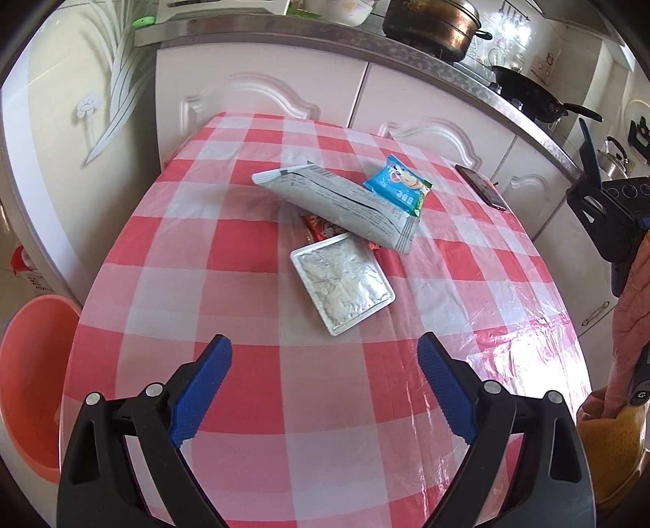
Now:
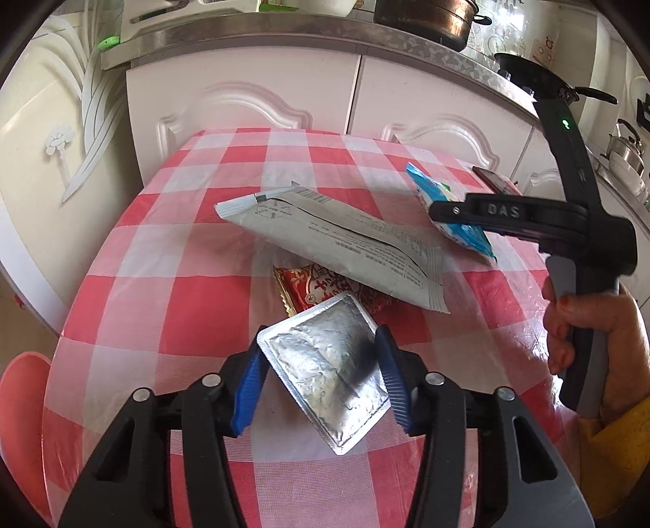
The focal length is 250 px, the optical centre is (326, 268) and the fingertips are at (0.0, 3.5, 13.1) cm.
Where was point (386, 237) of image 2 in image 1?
[372, 203]
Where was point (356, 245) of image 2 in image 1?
[348, 206]
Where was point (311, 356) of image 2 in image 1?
[323, 269]
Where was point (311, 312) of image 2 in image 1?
[327, 241]
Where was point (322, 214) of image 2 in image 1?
[327, 185]
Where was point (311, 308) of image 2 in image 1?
[327, 239]
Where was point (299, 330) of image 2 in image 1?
[317, 252]
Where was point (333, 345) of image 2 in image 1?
[339, 264]
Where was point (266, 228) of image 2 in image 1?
[287, 192]
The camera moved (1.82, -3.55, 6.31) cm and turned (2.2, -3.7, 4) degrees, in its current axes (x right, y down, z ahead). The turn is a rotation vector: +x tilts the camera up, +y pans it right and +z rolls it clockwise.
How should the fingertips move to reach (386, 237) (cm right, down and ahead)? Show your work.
Same point in image 1: (372, 203)
Lens distortion: too large to triangulate
Depth: about 16.2 cm
Right of the camera = (x - centre x) * depth / focal length = (386 - 326) * 16.2 / 250 = 3.9 cm
Down from the camera = (y - centre y) * depth / focal length = (237 - 268) * 16.2 / 250 = -2.0 cm
From the fingertips = (right, down, depth) - fingertips = (3.9, -2.0, 16.2) - (0.0, 3.5, 13.1) = (3.9, -5.5, 3.1) cm
Would the fingertips close on that exact spot? no
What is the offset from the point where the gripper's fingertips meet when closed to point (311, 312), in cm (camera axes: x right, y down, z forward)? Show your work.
Same point in image 1: (327, 241)
Lens distortion: small
With the camera's turn undone = (327, 241) rotated by (-2.2, 3.7, -4) degrees = (342, 250)
Shift in y = 250 - 312 = -62 px
Pixels from centre = 250 - 268 = -18 px
Depth = (focal length * move down - pixels from centre * move ahead) / shift = (250 * (-3.55) - (-18) * 6.31) / (-62) = (-887.5 - (-113.58)) / (-62) = -773.92 / (-62) = 12.5 cm
Right of the camera = (x - centre x) * depth / focal length = (311 - 326) * 12.5 / 250 = -0.8 cm
Down from the camera = (y - centre y) * depth / focal length = (312 - 268) * 12.5 / 250 = 2.2 cm
From the fingertips = (right, down, depth) - fingertips = (-0.8, 2.2, 12.5) - (0.0, 3.5, 13.1) = (-0.8, -1.3, -0.6) cm
Would the fingertips close on that exact spot? maybe
